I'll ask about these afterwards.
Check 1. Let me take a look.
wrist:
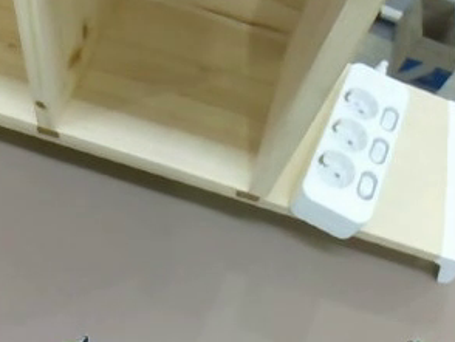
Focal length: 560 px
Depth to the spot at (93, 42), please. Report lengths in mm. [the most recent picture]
About 519 mm.
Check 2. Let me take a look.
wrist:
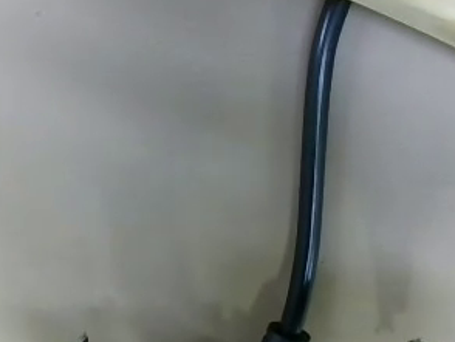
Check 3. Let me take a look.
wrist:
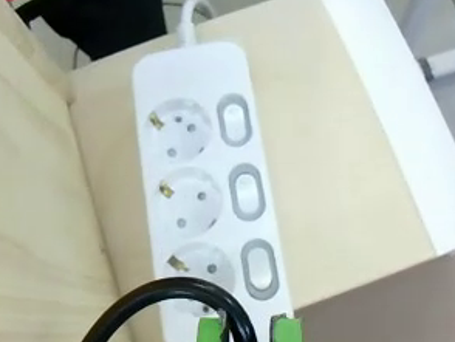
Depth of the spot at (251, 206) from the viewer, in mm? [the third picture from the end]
566 mm from the camera.
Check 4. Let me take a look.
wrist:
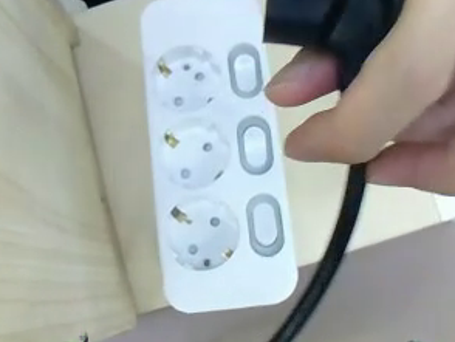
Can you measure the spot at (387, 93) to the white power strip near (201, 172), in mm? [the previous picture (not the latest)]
About 134 mm, straight-line.
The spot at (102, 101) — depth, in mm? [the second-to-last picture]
The spot at (102, 101) sits about 373 mm away.
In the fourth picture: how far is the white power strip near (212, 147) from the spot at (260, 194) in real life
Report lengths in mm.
It comes to 36 mm.
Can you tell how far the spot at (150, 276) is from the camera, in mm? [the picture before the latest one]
Looks like 337 mm.
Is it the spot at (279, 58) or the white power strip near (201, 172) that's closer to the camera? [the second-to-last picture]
The white power strip near (201, 172) is the nearer one.
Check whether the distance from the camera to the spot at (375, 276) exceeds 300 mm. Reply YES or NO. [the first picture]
YES
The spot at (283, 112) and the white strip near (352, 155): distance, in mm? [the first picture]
About 124 mm, straight-line.
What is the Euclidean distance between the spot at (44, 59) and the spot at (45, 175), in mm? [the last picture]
76 mm or so.
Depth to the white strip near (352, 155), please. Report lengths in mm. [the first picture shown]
Around 511 mm.
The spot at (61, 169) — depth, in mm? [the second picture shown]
The spot at (61, 169) sits about 153 mm away.
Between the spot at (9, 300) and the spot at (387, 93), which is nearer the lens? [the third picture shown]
The spot at (9, 300) is in front.
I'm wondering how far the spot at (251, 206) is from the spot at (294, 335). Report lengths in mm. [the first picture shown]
~136 mm
